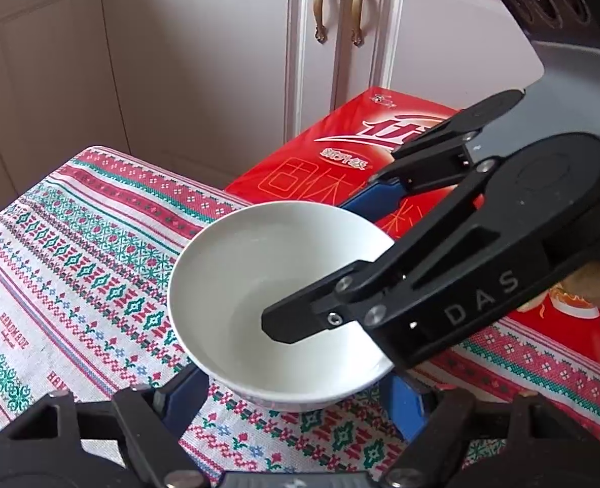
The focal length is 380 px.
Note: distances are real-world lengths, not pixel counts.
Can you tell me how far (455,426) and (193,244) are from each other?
0.14 m

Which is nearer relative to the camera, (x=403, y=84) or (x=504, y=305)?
(x=504, y=305)

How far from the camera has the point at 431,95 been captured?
572mm

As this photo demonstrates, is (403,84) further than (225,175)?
No

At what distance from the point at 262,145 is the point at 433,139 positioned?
0.65 metres

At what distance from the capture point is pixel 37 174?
0.77 meters

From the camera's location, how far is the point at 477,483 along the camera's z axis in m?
0.05

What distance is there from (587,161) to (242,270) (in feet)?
0.53

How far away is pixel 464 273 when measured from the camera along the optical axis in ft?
0.27

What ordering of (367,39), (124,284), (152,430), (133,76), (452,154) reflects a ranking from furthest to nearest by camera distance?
(133,76)
(367,39)
(124,284)
(452,154)
(152,430)

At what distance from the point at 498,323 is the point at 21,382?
11.55 inches

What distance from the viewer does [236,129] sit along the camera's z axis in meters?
0.81

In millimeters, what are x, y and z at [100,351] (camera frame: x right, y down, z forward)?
(-113, 58, 187)

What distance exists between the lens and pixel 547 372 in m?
0.19

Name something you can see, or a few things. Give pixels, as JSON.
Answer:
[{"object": "bowl", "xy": [279, 293]}]

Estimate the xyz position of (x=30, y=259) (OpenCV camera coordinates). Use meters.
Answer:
(-0.202, 0.007, 0.232)

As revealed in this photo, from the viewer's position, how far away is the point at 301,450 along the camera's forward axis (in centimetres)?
15.6

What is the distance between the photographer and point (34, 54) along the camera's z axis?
62.6cm
